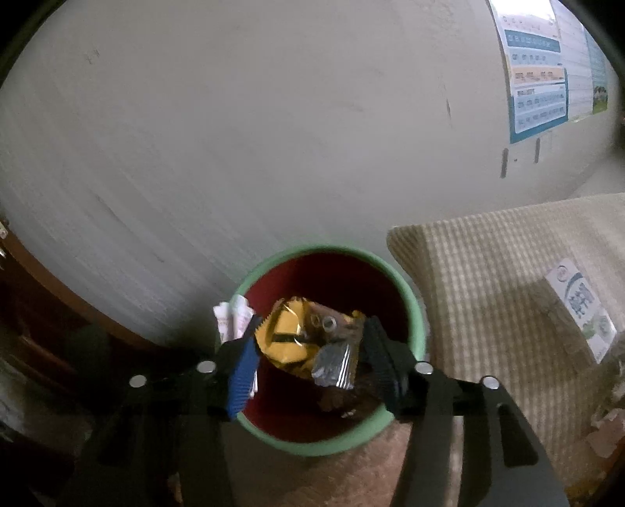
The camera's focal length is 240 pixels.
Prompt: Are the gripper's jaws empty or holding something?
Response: Holding a shiny wrapper

Prompt: Pixel x=429, y=382 and the checked cloth at x=489, y=273: how much farther off is the second one? [meters] No need to be exact.
Response: 0.14

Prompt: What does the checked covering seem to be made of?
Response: Woven fabric

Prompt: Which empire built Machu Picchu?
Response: The Inca Empire built Machu Picchu.

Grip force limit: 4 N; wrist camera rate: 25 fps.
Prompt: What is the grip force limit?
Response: The grip force limit is 4 N.

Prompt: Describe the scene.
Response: A black gripper holds a shiny gold and silver wrapper over a round bin with a green rim and a dark red inside. To the right, a white box sits on a checked cloth. Calendar-like sheets hang on the pale wall behind.

